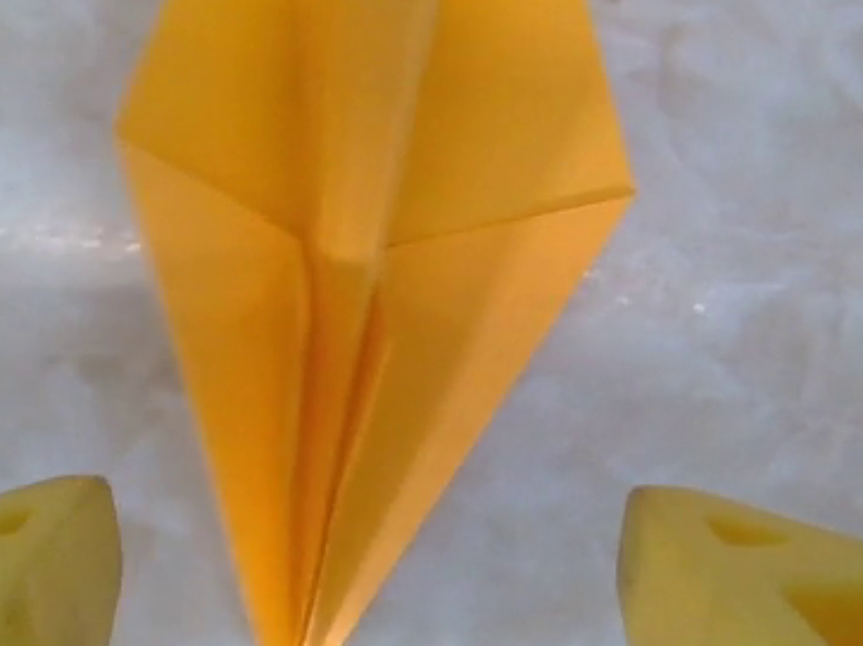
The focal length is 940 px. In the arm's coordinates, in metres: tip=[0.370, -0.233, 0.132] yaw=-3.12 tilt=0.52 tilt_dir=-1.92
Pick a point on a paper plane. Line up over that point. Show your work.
Paper plane: at (369, 131)
Going straight down, the gripper lands at: (272, 371)
Offset right in the picture ~ 0.019 m
Offset up in the picture ~ 0.048 m
Picture right, in the arm's axes = (cos(yaw), sin(yaw)) = (cos(-3.12), sin(-3.12)) = (-1.000, -0.022)
Picture up, in the arm's axes = (-sin(yaw), cos(yaw)) = (0.022, -1.000)
Move = offset right * picture right + offset up * picture up = 0.019 * (-1.000, -0.022) + 0.048 * (0.022, -1.000) = (-0.018, -0.048) m
Goal = tip + move = (0.370, -0.233) + (-0.018, -0.048) = (0.352, -0.281) m
Length of the move = sqrt((-0.018)**2 + (-0.048)**2) = 0.051 m
Lined up to begin with (within 0.02 m)? 0.051 >= 0.02, so no
